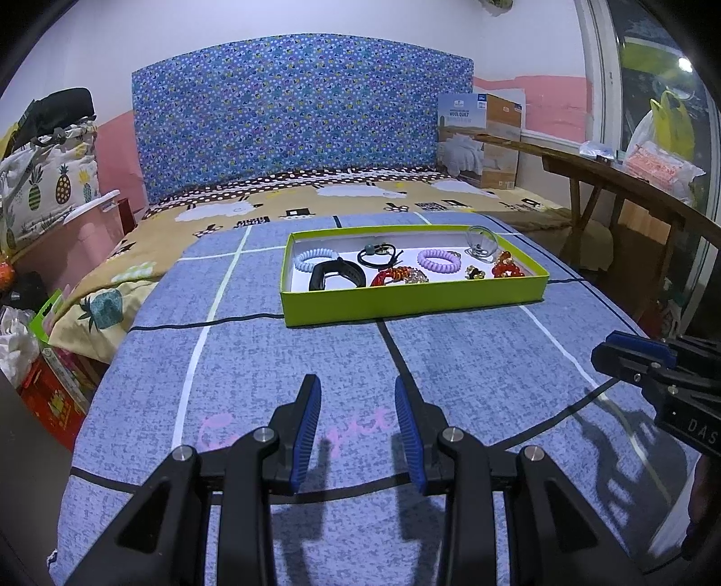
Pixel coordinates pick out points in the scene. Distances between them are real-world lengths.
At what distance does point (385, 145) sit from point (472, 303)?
1435mm

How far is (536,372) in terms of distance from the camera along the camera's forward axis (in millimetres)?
184

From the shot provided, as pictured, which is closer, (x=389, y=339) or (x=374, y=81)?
(x=389, y=339)

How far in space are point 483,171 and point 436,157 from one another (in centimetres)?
39.8

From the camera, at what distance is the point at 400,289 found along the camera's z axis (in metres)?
0.23

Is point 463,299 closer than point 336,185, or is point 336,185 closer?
point 463,299

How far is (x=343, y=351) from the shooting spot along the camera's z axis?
0.21m

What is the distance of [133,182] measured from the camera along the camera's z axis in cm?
99.7

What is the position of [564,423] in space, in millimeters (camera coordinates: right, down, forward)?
(144, 78, 140)

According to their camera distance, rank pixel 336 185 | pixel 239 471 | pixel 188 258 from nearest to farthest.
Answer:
pixel 239 471 → pixel 188 258 → pixel 336 185

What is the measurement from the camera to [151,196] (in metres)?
1.10

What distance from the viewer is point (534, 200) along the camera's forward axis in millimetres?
1051

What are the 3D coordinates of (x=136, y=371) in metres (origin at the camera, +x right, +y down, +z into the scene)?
(-0.185, 0.052, 0.175)

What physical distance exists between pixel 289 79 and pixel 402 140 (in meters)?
0.72

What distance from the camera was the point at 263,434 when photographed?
73mm

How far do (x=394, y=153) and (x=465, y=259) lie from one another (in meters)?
1.34

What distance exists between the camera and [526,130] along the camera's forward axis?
109.0 centimetres

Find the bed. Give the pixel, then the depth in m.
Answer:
[451, 361], 0.198 m
